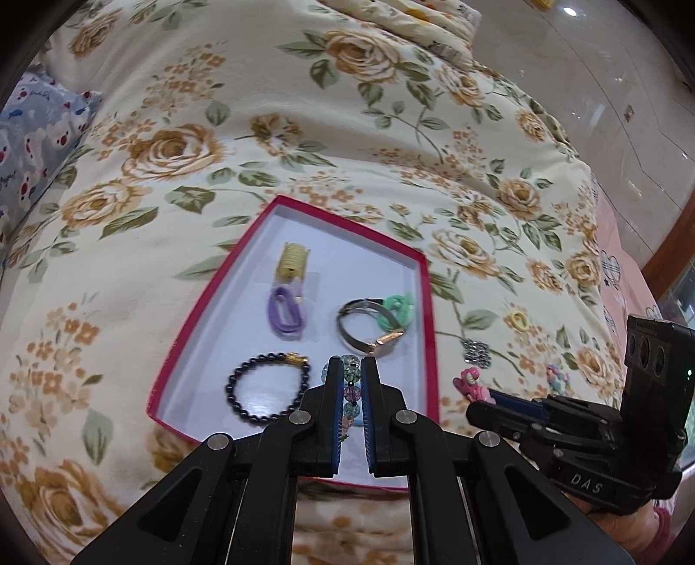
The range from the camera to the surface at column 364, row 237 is 348 millimetres.
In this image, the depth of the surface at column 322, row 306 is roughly 270 millimetres.
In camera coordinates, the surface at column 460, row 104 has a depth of 485 millimetres.
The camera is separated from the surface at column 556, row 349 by 367 millimetres.
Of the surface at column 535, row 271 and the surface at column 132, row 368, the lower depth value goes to the surface at column 132, row 368.
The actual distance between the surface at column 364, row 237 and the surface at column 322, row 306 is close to 127 millimetres.
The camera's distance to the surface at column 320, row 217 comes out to 336 millimetres.
